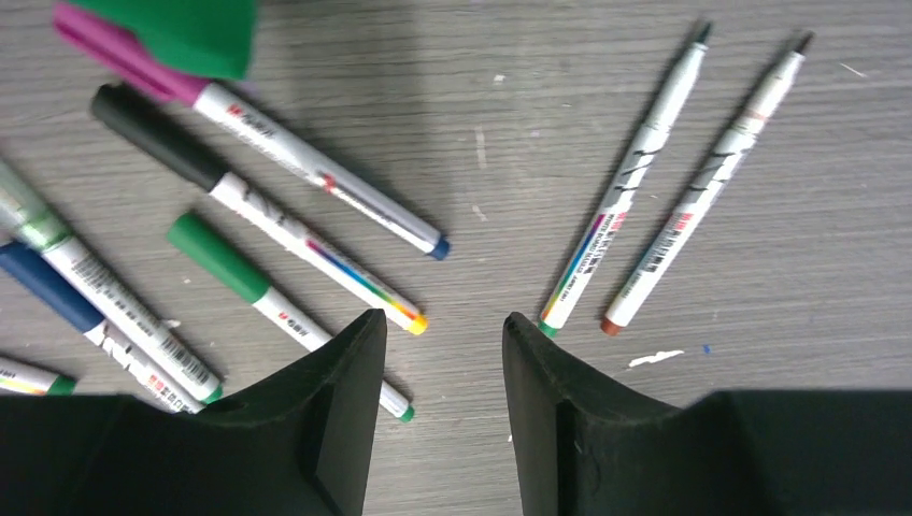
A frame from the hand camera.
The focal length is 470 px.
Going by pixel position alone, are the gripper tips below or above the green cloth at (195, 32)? The gripper tips appear below the green cloth at (195, 32) in the image.
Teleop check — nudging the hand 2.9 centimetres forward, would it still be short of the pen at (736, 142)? Yes.
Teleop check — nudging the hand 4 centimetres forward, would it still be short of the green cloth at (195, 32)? No.
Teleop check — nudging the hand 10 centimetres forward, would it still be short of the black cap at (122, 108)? No.
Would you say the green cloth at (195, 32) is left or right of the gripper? The answer is left.
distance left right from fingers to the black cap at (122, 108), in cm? 9.9 centimetres to the left or so.
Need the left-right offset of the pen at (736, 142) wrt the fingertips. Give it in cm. That's 10.9 centimetres to the right.
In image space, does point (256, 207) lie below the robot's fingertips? No.
